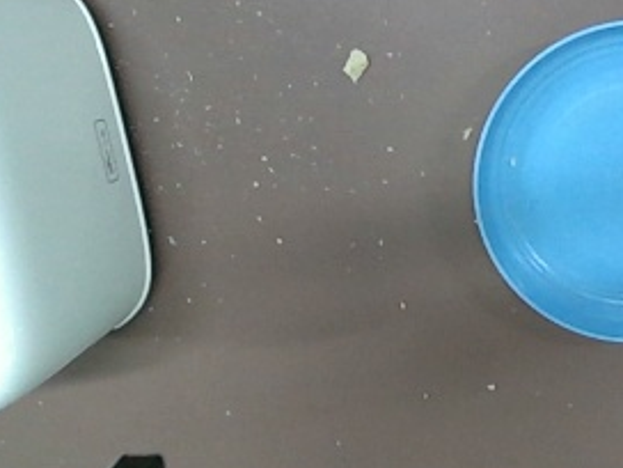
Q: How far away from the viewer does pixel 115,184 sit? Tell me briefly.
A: About 0.556 meters.
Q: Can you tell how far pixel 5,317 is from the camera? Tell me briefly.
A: That's 0.456 meters.
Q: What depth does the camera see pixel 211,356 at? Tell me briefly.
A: Around 0.618 meters.
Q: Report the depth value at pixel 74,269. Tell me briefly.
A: The depth is 0.501 meters.
